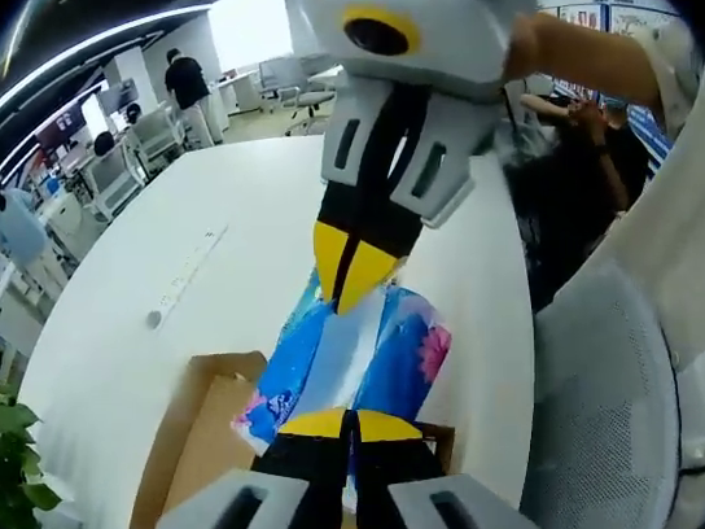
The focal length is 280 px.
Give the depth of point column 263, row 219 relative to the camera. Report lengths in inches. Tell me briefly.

The depth is 20.6 inches.

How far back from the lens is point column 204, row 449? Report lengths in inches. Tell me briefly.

That's 8.7 inches.

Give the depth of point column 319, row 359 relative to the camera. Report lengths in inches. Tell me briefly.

Close to 5.2 inches.

